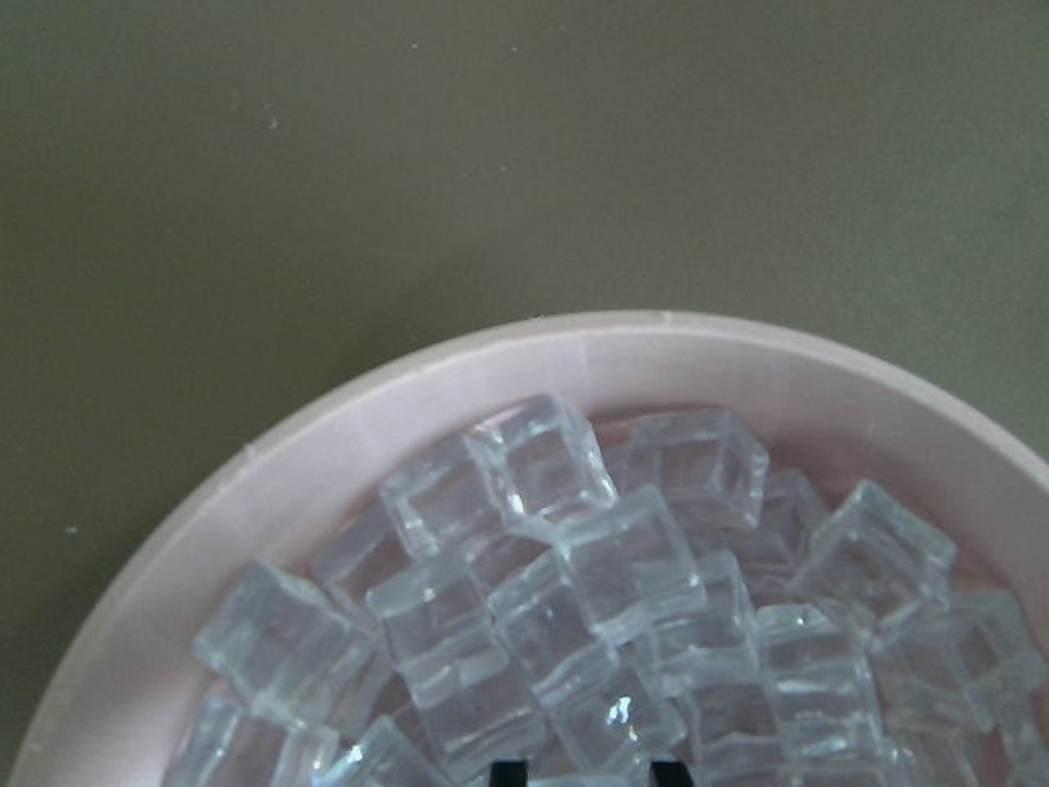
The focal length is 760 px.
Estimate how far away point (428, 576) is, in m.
0.165
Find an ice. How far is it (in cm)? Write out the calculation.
Position in the image: (876, 569)
Edge pixels: (841, 623), (919, 518)
Size in pixels = sqrt((919 - 841)^2 + (623 - 518)^2) = 131 px
Physical size: about 2.7 cm
Depth = focal length * physical size / size in pixels = 760 * 2.7 / 131 = 15.7 cm
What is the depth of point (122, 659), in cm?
13.4
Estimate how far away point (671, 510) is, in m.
0.165
